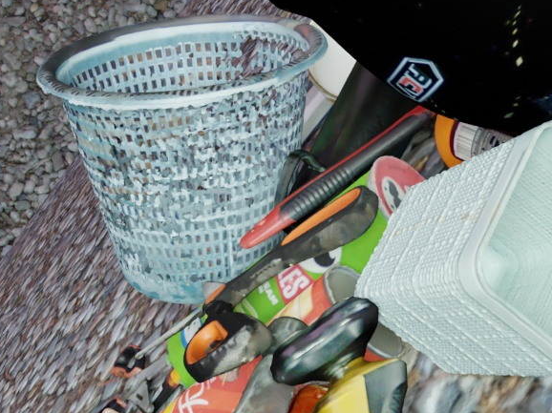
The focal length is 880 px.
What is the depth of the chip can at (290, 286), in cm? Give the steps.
Opposite edges: (173, 376), (417, 171)
Physical size parallel to the image plane ≈ 22.8 cm
Size in pixels = sqrt((417 - 173)^2 + (376 - 171)^2) = 319 px
Depth = focal length * physical size / size in pixels = 880 * 22.8 / 319 = 62.9 cm
